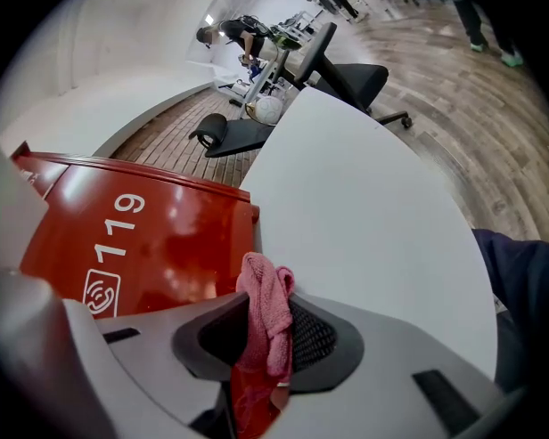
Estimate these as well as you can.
1. Please tell me the depth of the cloth located at (x=258, y=303) as seen from the camera. Report lengths in m. Reply in plain English.
I'd estimate 0.086 m.
2. Work out which of point (x=179, y=154) and point (x=369, y=185) is closer to the camera. Reply in plain English.
Pretty sure it's point (x=369, y=185).
3. dist point (x=179, y=154) to the cloth located at (x=258, y=303), in m? Reply in plain English.
It comes to 0.965 m.
4. Between point (x=364, y=235) and point (x=326, y=197), how much farther out is the latter, in m? Reply in plain English.
Looks like 0.034 m.
5. How far back from the lens is point (x=381, y=198), in m? Reply in plain English.
It's about 0.073 m away.
6. Is the gap between the camera and point (x=191, y=226) smaller than 0.055 m? Reply YES or NO.
NO
7. So how far away from us is point (x=217, y=119) in this picture, in m? Reply in plain English.
About 0.652 m from the camera.
8. How far do you reckon point (x=381, y=198) is from point (x=369, y=185), in m? Reply in plain English.
About 0.013 m, straight-line.
